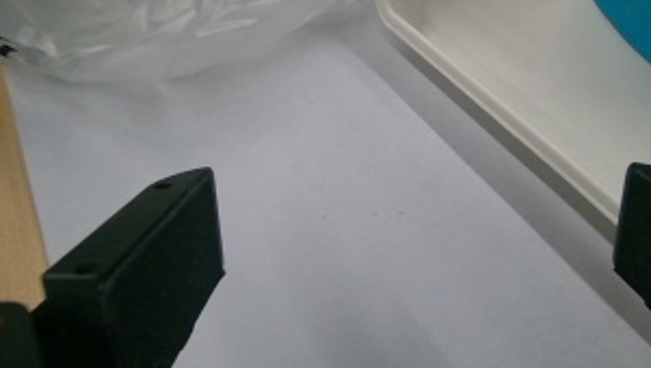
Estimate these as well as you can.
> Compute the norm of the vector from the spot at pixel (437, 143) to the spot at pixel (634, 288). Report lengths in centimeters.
About 11.3 centimeters apart.
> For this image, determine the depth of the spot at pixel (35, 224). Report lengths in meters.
Depth: 0.196 meters.
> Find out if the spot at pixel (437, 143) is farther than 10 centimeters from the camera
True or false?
True.
